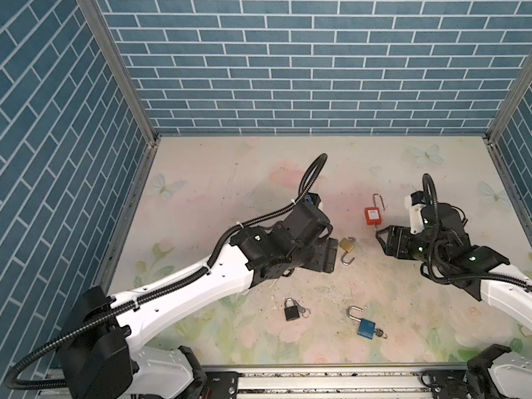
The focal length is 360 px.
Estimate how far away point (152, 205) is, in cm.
105.6
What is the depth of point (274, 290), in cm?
89.5
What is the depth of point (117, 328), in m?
0.409
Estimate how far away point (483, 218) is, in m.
1.037
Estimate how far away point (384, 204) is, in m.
1.056
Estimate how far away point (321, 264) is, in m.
0.694
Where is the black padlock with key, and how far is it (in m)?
(293, 310), 0.855 m
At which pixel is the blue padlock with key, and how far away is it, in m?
(368, 328), 0.829 m
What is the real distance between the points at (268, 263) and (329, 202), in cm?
54.5
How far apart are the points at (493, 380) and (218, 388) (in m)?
0.536
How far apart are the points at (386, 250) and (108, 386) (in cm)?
53.3
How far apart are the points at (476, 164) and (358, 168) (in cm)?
38.8
